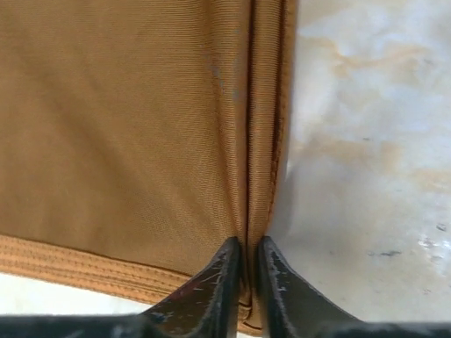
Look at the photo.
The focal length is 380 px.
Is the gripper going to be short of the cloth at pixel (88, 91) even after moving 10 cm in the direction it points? No
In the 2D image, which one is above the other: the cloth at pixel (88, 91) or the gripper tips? The cloth at pixel (88, 91)
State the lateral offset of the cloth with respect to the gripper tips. 6.7 cm to the left
